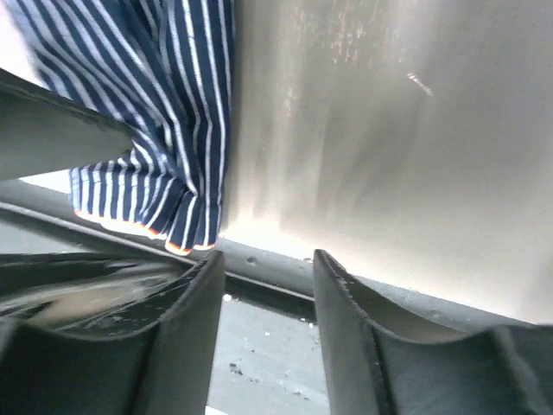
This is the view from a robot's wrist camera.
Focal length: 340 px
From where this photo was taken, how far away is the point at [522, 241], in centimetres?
13.6 centimetres.

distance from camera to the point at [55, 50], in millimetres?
Around 138 millimetres.

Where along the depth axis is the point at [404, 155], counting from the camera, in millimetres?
136 millimetres or so.

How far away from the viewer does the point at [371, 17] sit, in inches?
About 4.7 inches.

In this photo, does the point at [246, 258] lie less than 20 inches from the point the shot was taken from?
Yes

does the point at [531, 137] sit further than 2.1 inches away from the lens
Yes

